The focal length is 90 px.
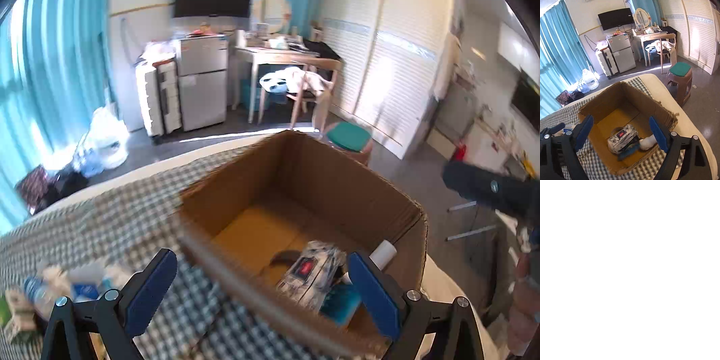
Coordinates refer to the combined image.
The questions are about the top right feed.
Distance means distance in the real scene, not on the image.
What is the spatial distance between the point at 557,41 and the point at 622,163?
7.888 ft

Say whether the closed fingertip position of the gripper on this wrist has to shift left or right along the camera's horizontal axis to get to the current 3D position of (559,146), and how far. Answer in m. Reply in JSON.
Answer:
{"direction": "left", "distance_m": 0.053}

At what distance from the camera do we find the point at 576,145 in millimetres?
55

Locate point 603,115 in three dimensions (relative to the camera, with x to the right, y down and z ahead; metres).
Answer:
(-0.127, 0.123, 0.388)

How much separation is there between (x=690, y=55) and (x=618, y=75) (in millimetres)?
1886

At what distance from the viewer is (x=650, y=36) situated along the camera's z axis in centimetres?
148.0

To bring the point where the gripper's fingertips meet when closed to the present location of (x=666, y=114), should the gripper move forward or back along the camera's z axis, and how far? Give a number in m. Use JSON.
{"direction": "forward", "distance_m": 0.109}

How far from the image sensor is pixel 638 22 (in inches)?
59.34

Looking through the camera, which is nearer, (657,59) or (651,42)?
(651,42)

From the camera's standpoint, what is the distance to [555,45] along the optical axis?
123.3 centimetres

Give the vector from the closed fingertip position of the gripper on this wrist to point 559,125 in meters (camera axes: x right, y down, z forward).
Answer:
(-0.182, 0.058, 0.032)

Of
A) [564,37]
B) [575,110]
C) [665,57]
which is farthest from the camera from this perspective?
[665,57]

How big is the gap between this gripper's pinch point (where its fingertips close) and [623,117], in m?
0.282

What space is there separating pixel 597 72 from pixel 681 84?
6.188 feet

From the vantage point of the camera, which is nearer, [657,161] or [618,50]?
[657,161]

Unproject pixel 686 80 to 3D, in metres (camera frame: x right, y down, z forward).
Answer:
(0.579, -0.096, 0.731)

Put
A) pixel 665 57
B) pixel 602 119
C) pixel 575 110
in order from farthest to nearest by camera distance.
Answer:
pixel 665 57, pixel 575 110, pixel 602 119

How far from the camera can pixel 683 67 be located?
0.800 m

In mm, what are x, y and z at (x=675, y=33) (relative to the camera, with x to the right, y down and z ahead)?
(1184, -1394, 1571)

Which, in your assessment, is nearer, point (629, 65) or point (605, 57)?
point (605, 57)

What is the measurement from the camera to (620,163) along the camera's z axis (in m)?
0.223

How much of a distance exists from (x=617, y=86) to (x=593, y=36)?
70.72 inches

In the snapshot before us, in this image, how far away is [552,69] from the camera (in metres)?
1.385

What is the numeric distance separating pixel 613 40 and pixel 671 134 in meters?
1.682

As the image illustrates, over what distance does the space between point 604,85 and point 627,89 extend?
1.460 m

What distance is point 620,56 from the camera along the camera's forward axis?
63.96 inches

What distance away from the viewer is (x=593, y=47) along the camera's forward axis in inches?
65.13
